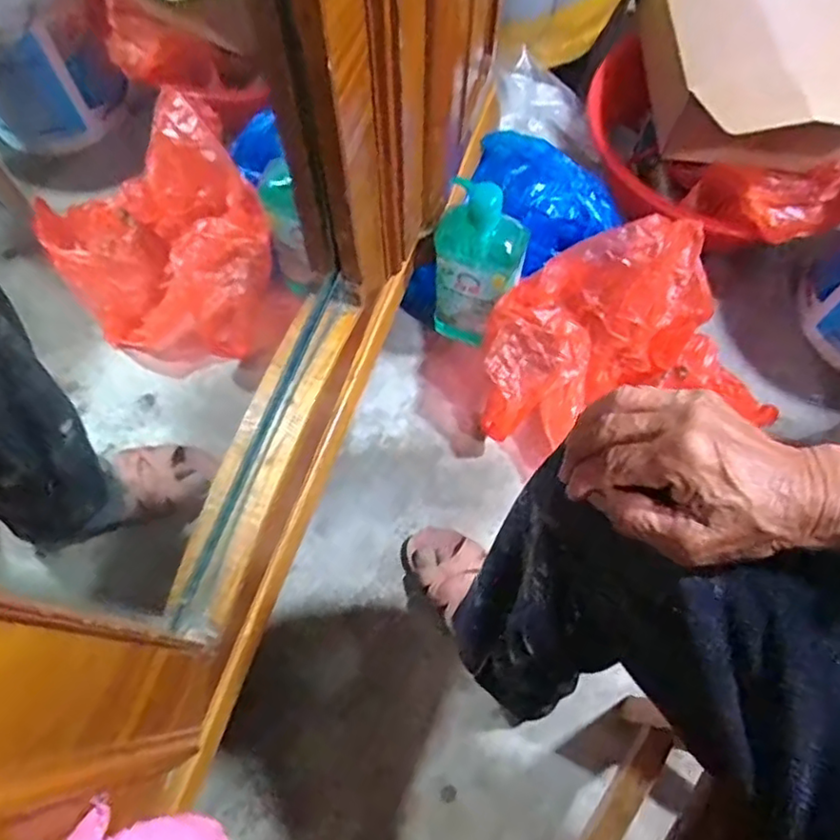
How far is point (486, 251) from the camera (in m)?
0.741
